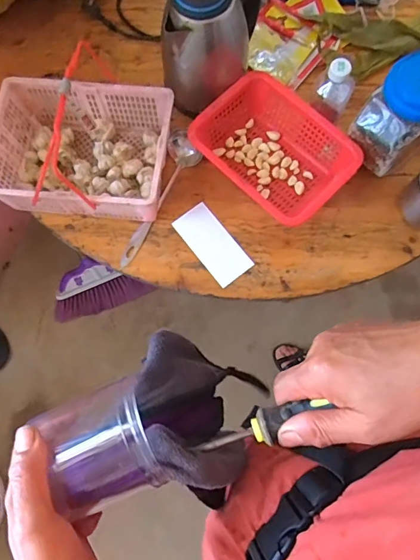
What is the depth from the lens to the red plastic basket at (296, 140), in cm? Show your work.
Edge pixels: (220, 95), (332, 196)
Physical size parallel to the image plane: about 26.1 cm
Apparent size = sqrt((332 - 220)^2 + (196 - 95)^2) = 151 px
Focal length: about 440 px
Depth = focal length * physical size / apparent size = 440 * 26.1 / 151 = 76.1 cm
